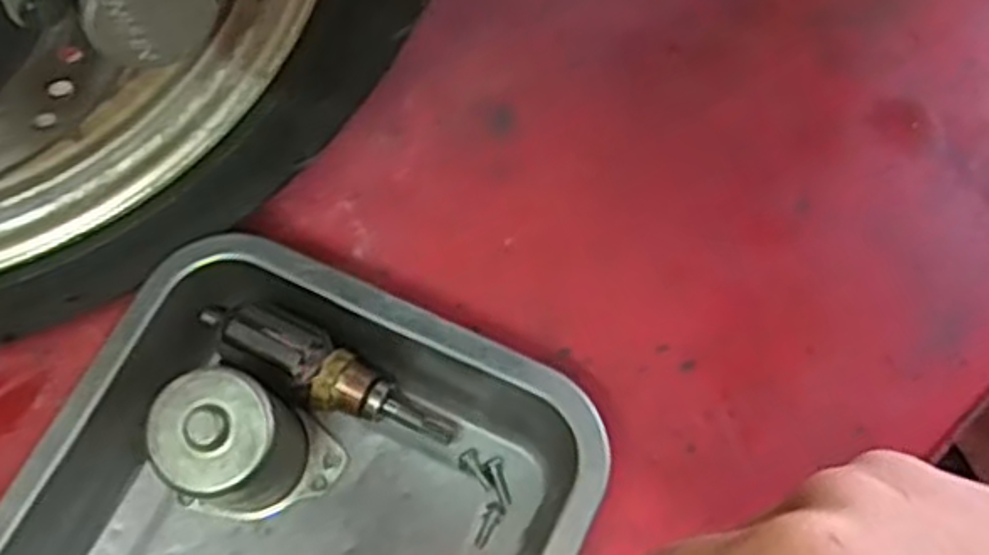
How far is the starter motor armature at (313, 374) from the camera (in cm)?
44.4
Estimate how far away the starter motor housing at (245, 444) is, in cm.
41.6
